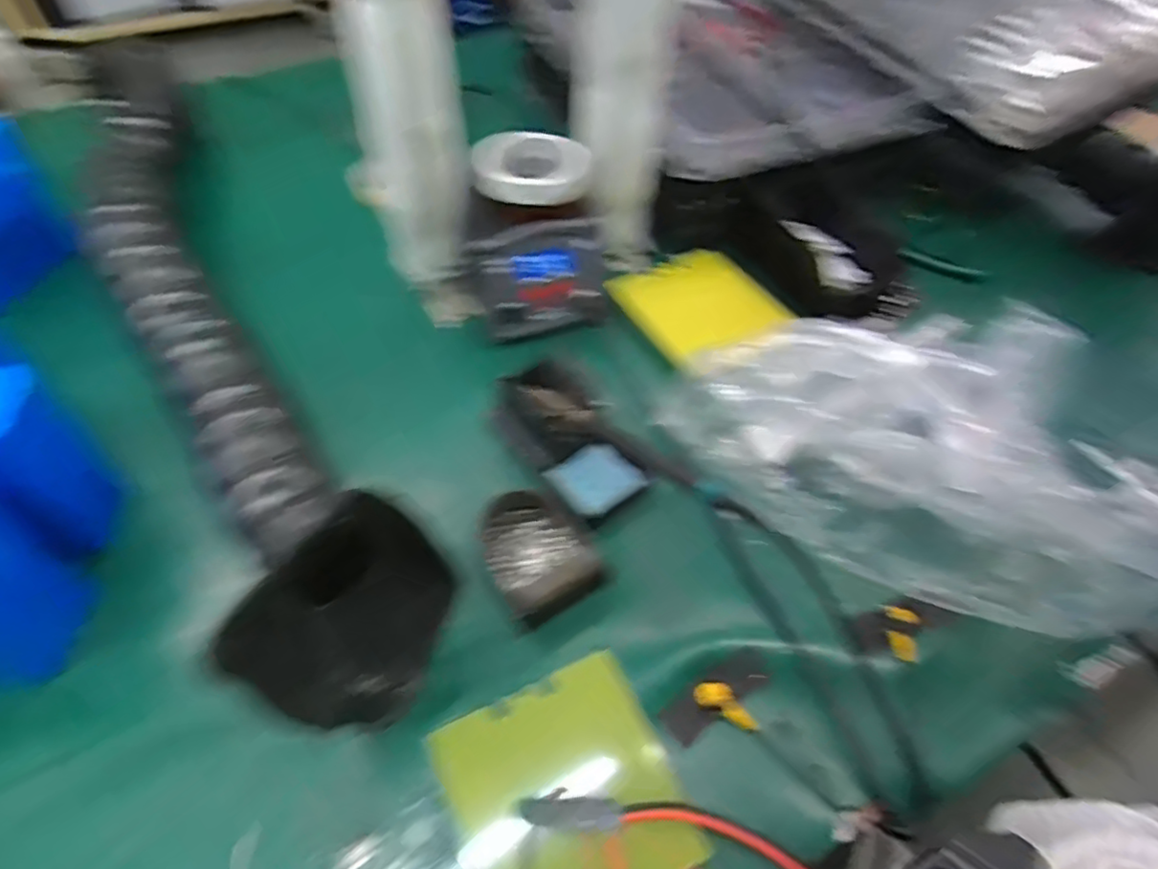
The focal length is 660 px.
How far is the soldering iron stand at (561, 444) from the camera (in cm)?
56.2
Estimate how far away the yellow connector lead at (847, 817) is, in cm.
43.3
